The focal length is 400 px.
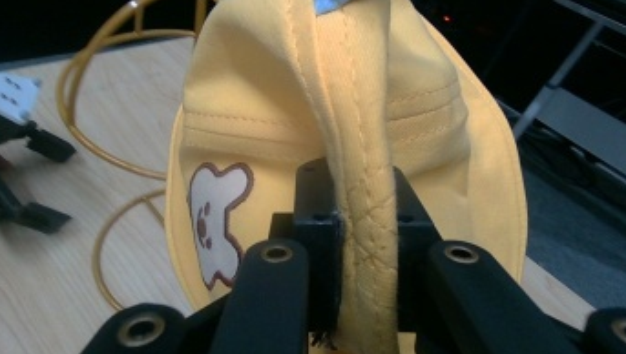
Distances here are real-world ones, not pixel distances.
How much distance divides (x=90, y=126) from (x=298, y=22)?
46.8 centimetres

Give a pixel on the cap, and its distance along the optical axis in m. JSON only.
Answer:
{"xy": [358, 183], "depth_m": 0.081}

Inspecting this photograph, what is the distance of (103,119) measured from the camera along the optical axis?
482 millimetres

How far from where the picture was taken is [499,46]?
1.468m

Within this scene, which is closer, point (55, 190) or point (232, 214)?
point (232, 214)

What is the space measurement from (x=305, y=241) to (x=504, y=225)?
4.57 inches

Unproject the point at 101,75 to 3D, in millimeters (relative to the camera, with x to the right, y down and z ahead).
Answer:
(-293, -140, 541)

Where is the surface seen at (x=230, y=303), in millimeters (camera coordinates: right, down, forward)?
(-13, 19, 60)

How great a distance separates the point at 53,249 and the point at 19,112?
0.414 feet

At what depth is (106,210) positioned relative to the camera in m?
0.394

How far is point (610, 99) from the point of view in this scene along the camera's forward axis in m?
1.392

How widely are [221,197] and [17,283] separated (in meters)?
0.298

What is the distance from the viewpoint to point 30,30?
131.1 cm

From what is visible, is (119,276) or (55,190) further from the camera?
(55,190)

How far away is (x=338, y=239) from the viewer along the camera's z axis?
8.2 centimetres

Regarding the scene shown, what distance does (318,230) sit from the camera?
0.079 m

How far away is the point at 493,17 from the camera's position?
1782 mm

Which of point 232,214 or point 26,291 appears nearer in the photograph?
point 232,214
